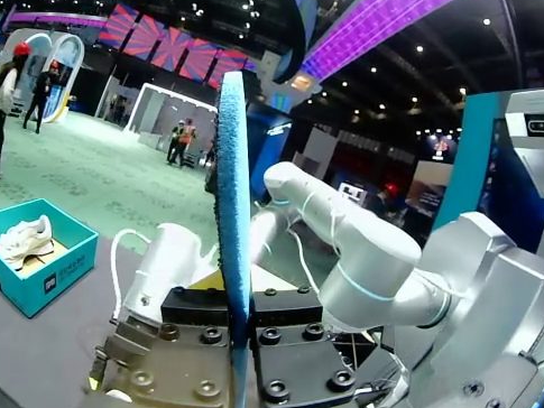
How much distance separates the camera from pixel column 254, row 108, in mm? Roughly 6374 millimeters
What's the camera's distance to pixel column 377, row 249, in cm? Roughly 32.9 centimeters
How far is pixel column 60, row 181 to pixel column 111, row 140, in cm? Roughly 355.7 centimeters
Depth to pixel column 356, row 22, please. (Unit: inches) Roughly 146.9 inches
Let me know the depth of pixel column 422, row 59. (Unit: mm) Roughly 3924 millimeters
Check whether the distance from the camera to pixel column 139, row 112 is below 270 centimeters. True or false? False
